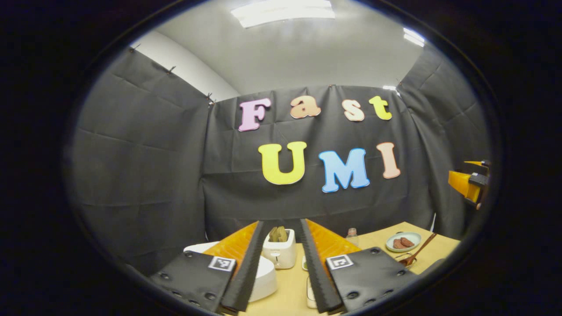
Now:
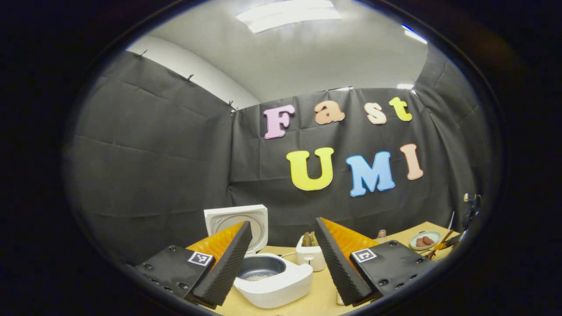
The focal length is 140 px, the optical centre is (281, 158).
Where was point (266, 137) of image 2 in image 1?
[240, 129]
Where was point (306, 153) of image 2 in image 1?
[278, 147]
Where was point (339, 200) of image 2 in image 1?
[311, 196]
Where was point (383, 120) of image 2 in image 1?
[361, 117]
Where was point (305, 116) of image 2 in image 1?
[281, 110]
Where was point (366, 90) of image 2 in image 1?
[346, 88]
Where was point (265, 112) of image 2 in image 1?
[241, 105]
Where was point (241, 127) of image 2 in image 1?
[217, 119]
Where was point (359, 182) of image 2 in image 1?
[331, 178]
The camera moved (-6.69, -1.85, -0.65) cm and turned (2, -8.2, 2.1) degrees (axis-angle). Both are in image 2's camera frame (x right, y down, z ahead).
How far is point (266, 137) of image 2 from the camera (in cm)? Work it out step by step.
In image 1: (240, 129)
Lens distortion: small
With the camera's turn undone = (240, 129) rotated by (-2, 8.2, -2.1) degrees = (260, 136)
Parallax in x = 260 − 266 = -6 px, too small to triangulate
Depth by eye ≈ 125.6 cm
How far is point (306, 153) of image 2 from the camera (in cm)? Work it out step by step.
In image 1: (278, 147)
Lens distortion: small
With the camera's turn undone = (278, 147) rotated by (-2, 8.2, -2.1) degrees = (298, 152)
Parallax in x = 298 − 306 = -8 px, too small to triangulate
Depth by eye ≈ 105.5 cm
